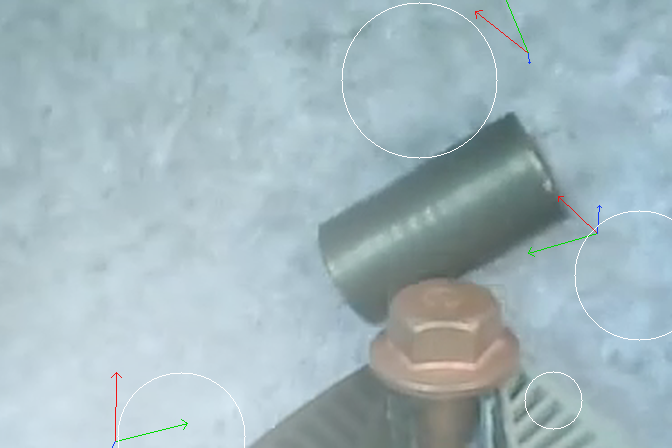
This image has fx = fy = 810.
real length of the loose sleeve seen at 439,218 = 0.035 m
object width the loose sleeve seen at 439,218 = 0.017 m
